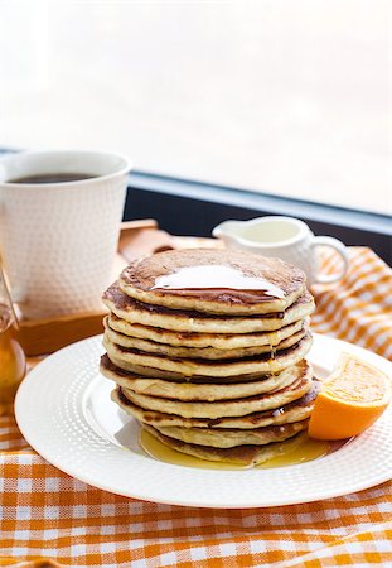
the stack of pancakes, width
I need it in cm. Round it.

Approximately 12 cm

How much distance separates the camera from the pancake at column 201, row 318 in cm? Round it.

Approximately 74 cm

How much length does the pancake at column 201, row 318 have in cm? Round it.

Approximately 11 cm

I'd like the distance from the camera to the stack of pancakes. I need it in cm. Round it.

Approximately 74 cm

